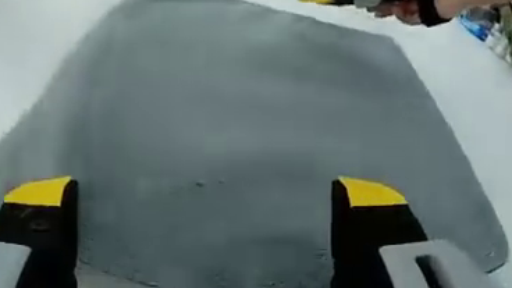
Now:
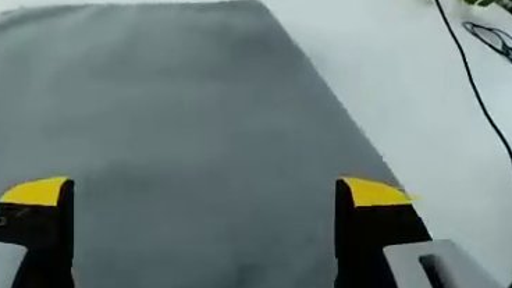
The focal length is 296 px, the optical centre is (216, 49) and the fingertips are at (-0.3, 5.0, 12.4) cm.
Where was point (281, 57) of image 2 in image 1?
[409, 88]
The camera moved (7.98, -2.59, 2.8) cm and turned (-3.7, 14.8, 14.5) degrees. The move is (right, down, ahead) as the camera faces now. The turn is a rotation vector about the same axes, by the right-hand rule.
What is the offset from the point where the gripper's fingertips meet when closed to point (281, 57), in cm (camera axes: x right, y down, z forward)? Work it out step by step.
Same point in image 1: (409, 88)
Lens distortion: too large to triangulate
Estimated depth ≈ 30.8 cm
Right of the camera ≈ 7.0 cm
Down from the camera ≈ 0.9 cm
Offset = (right, down, depth) − fingertips = (7.0, 0.9, 30.8) − (-0.3, 5.0, 12.4) = (7.3, -4.1, 18.4) cm
Is that point where the fingertips would close? no
